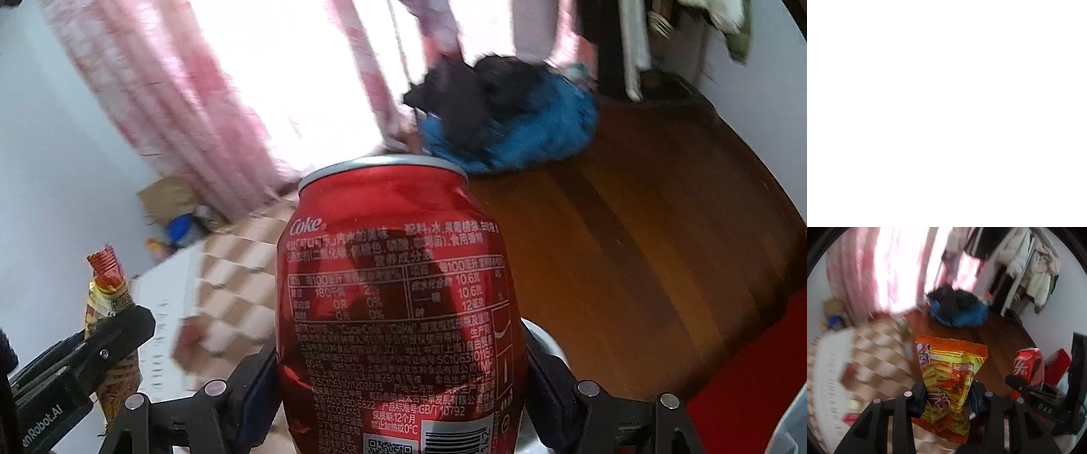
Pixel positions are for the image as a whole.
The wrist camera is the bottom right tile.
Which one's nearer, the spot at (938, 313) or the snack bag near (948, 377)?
snack bag near (948, 377)
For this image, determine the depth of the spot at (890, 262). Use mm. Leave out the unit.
530
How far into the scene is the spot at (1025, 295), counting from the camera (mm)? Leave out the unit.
900
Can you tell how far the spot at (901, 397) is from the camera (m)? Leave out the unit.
0.070
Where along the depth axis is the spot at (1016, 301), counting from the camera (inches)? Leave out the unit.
56.0
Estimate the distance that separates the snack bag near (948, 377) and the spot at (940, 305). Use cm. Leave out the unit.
92.9
